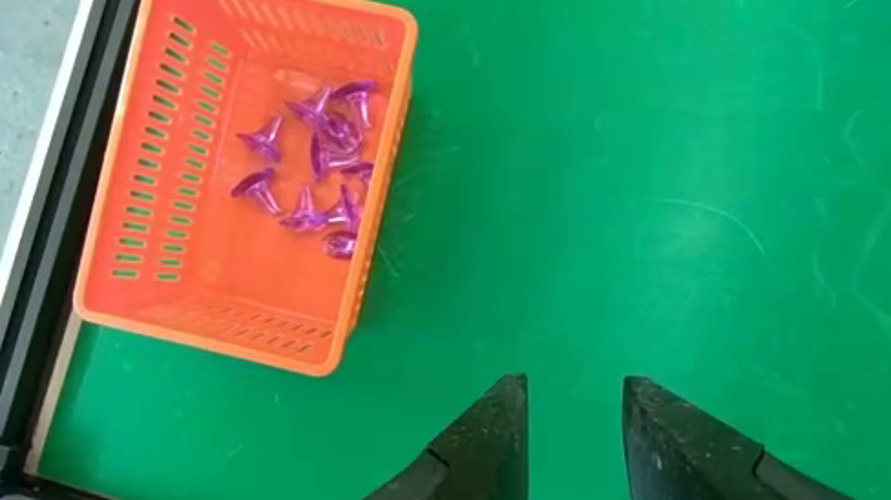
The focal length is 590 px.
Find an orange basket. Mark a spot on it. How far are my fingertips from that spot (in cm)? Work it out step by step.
Where the fingertips would meet: at (578, 402), depth ≈ 11.0 cm
Orange basket: at (203, 280), depth ≈ 29.1 cm
Ahead = object depth - fingertip depth = 29.1 - 11.0 = 18.1 cm
Right of the fingertips ≈ -16.9 cm
Down from the fingertips ≈ -2.8 cm
Distance = √(ahead² + right² + down²) = √(18.1² + (-16.9)² + (-2.8)²) = 24.9 cm
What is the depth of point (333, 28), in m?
0.253
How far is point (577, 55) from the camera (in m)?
0.293
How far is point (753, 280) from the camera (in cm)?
29.2
